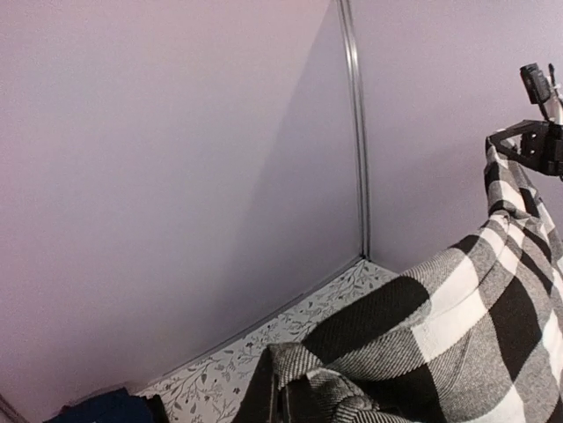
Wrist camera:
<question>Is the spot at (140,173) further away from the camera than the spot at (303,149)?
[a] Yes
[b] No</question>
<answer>[b] No</answer>
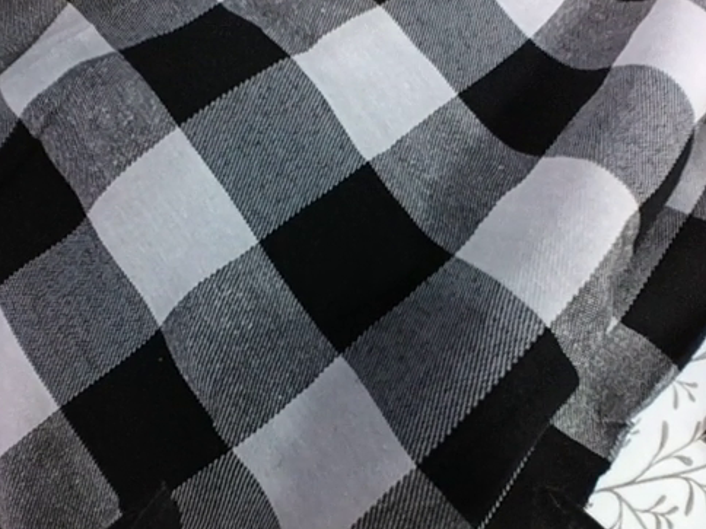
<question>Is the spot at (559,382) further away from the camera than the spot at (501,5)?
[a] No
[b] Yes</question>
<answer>[a] No</answer>
